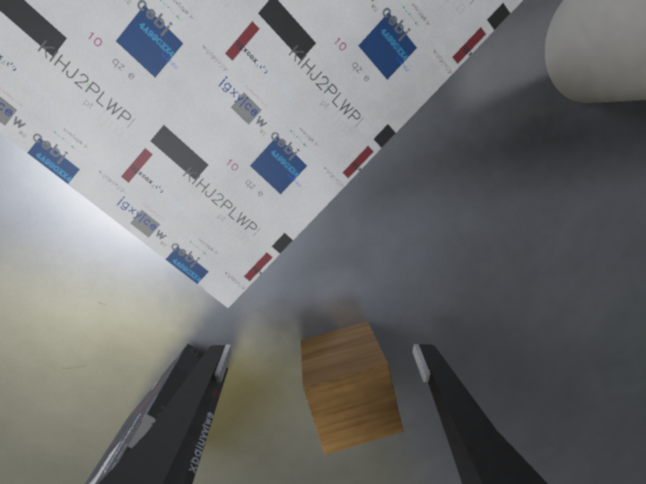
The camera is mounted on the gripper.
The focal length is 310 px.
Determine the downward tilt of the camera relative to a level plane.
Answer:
75°
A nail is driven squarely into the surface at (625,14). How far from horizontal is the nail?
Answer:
7°
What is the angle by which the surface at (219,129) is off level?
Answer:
0°
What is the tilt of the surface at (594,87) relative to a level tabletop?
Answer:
83°
